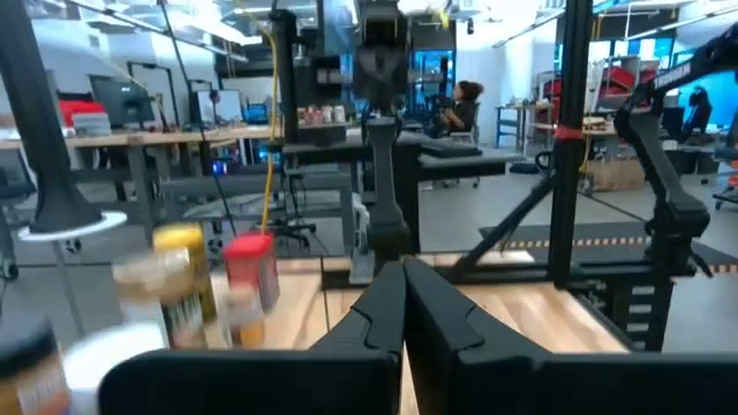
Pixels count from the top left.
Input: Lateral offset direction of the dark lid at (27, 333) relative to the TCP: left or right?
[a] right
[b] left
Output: [b] left
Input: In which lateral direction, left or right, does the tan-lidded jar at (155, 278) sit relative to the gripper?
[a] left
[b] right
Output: [a] left
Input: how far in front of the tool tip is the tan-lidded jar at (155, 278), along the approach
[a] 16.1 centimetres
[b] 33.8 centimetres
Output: [a] 16.1 centimetres
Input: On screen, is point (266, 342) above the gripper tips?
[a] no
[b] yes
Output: [a] no
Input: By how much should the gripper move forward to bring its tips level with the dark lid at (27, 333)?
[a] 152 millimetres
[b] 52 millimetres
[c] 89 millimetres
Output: [c] 89 millimetres
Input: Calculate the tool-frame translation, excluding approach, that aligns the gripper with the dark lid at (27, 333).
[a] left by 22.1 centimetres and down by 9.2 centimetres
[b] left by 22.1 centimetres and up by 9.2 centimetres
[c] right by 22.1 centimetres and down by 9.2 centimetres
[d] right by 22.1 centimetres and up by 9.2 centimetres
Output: [a] left by 22.1 centimetres and down by 9.2 centimetres
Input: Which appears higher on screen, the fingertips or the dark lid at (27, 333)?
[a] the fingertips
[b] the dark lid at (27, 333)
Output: [a] the fingertips
